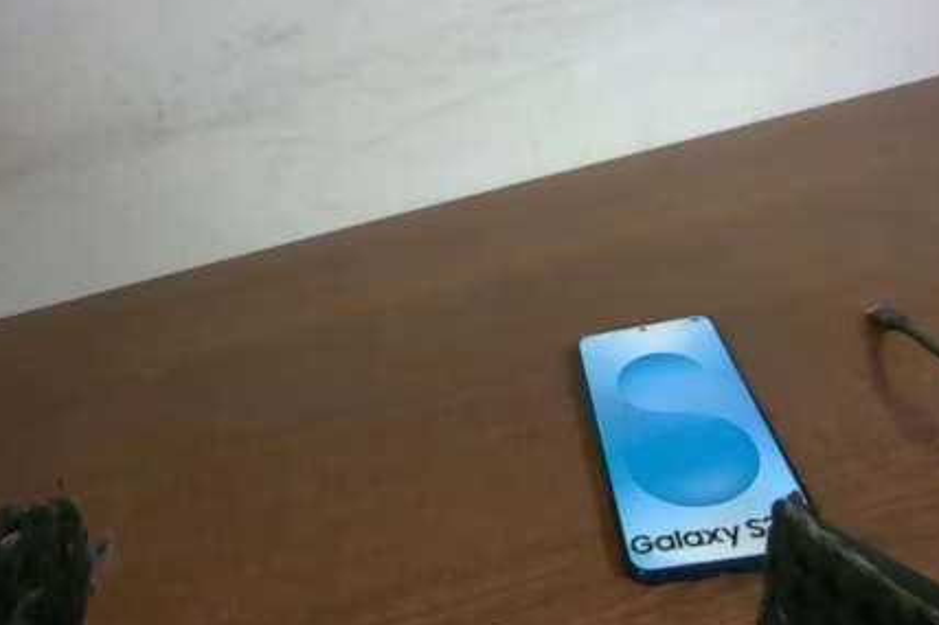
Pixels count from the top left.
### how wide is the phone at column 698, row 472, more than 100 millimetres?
no

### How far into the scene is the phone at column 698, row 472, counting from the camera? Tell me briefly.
In this image, the depth of the phone at column 698, row 472 is roughly 30.4 centimetres.

